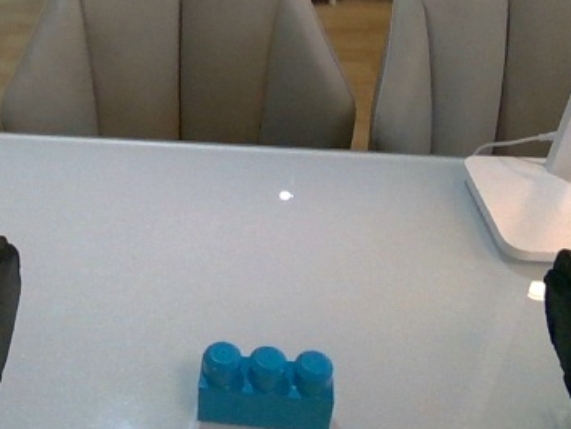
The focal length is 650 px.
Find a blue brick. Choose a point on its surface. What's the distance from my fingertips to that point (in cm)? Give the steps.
Where the fingertips would meet: pixel (276, 264), depth ~ 10.2 cm
Blue brick: pixel (258, 391), depth ~ 44.4 cm
Forward = object depth - fingertip depth = 44.4 - 10.2 = 34.2 cm
Right of the fingertips ~ 1.8 cm
Down from the fingertips ~ 16.0 cm
Total distance = sqrt(forward**2 + right**2 + down**2) = sqrt(34.2**2 + 1.8**2 + 16.0**2) = 37.8 cm
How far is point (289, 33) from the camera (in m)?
0.89
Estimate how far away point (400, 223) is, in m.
0.69
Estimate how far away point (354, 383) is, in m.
0.51
